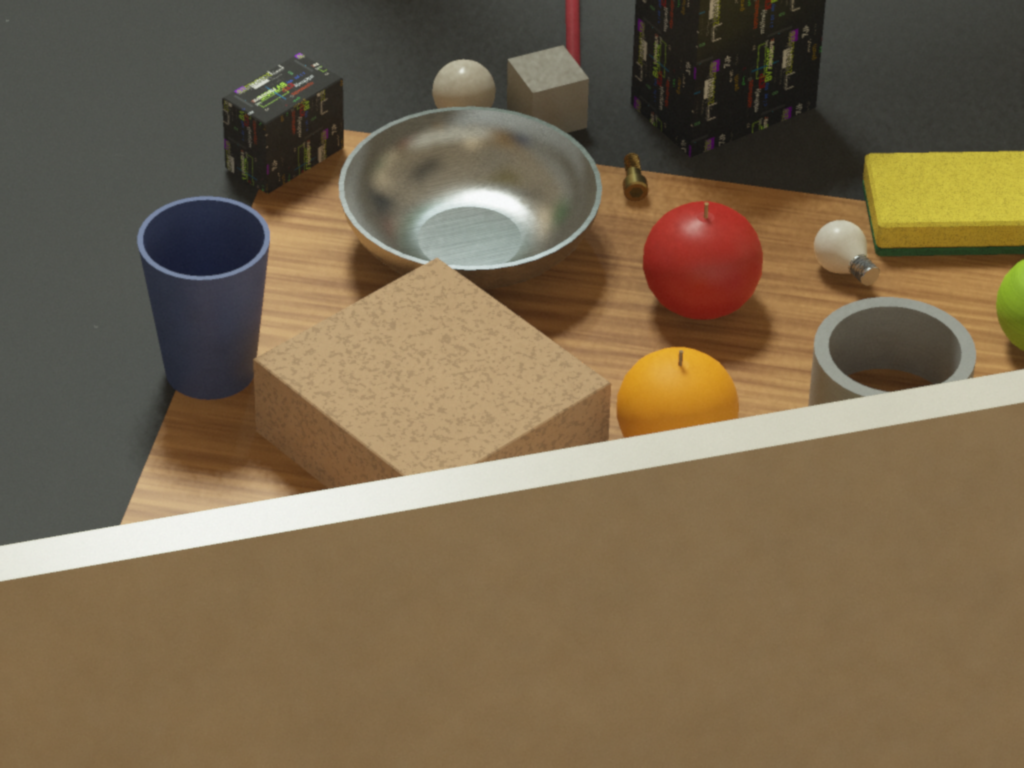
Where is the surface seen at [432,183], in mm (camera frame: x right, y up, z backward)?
(-49, 124, -2229)

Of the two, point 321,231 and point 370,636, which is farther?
point 321,231

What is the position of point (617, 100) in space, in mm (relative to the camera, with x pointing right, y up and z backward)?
(68, 182, -2315)

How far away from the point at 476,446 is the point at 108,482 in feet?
0.712

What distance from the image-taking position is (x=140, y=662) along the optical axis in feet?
4.958

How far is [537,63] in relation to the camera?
2278mm

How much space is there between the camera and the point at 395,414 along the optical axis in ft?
6.555

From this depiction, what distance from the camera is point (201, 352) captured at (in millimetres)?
2059

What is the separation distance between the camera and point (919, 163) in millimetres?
2227

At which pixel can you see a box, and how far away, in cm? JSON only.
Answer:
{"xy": [283, 123], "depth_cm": 221.0}

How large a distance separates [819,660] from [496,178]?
2.207 feet

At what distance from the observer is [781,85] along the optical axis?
2.280m

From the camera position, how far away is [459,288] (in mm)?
2081

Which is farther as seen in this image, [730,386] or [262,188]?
[262,188]

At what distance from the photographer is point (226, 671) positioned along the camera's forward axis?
1529 mm

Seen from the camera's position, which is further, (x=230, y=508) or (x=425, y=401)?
(x=425, y=401)

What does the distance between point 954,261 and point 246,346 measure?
443 millimetres

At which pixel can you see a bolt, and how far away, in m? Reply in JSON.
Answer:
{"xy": [634, 179], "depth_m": 2.226}

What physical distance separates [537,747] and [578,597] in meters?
0.092
